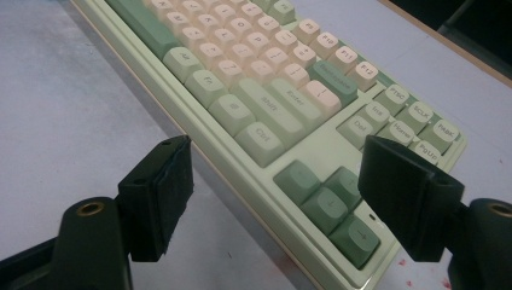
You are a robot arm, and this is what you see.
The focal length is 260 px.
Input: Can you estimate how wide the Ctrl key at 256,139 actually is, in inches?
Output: 0.9
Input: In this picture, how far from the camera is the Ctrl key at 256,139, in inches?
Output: 5.4
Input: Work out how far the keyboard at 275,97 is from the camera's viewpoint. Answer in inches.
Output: 6.4
